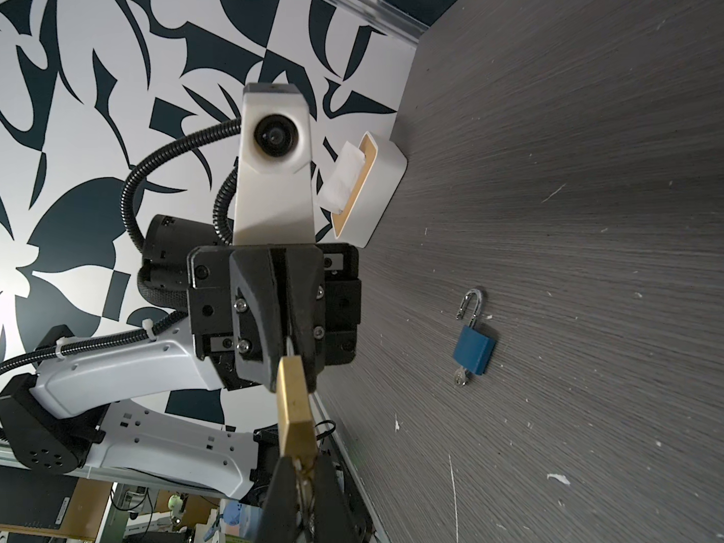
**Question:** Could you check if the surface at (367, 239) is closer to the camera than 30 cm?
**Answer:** no

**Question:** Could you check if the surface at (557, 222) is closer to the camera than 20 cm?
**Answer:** no

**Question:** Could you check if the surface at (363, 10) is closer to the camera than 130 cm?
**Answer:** yes

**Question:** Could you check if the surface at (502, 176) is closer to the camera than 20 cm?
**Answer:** no

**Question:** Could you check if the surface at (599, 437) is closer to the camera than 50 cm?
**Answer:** yes

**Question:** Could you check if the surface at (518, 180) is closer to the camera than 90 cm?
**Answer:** yes

